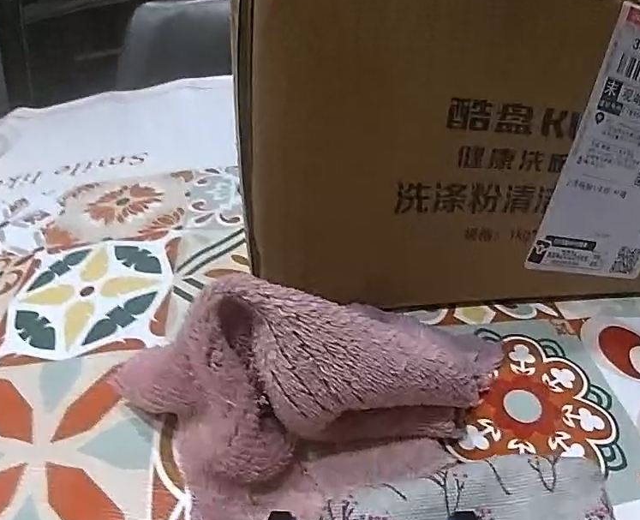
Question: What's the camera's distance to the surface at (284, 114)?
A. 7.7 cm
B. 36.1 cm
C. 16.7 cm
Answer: C

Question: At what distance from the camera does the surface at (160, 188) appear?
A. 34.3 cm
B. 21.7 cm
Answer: A

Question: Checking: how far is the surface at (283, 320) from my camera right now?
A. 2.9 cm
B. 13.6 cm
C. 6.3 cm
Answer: B

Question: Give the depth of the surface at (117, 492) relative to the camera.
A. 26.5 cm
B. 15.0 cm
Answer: B

